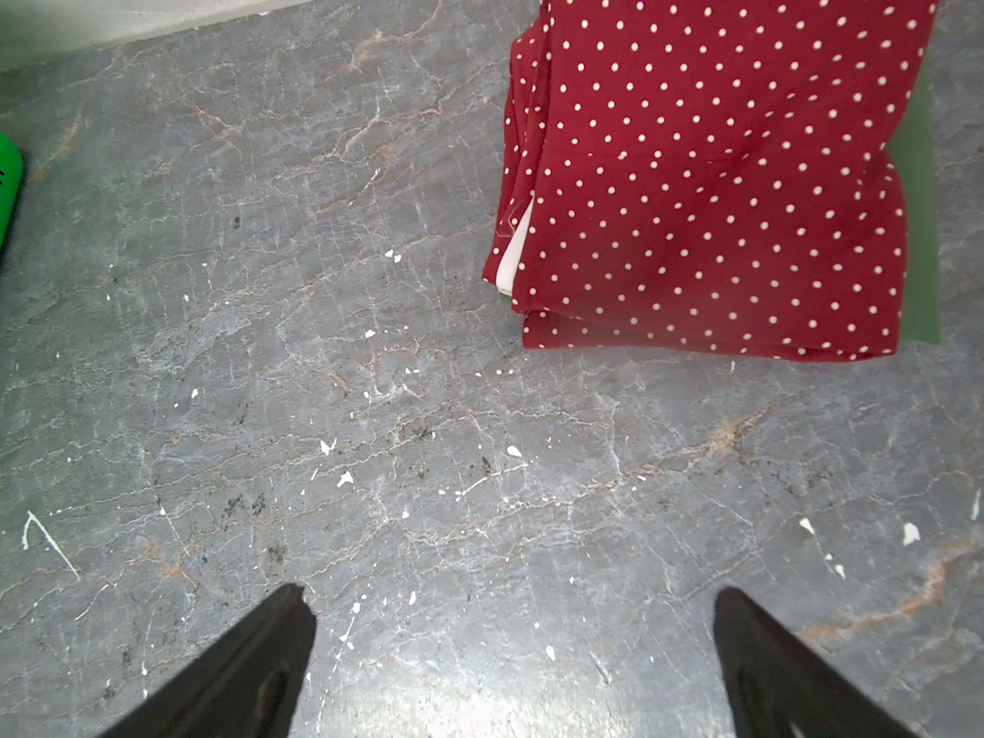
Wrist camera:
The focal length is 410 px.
Estimate depth: the green skirt at column 919, row 269. (in cm) -> Approximately 22.7 cm.
Check whether the folded red skirt at column 713, row 192 sits less than 8 cm away from the jaw tips. Yes or no? -> No.
Should you shift left or right to be lined up with the green skirt at column 919, row 269? -> Right, judging by the image.
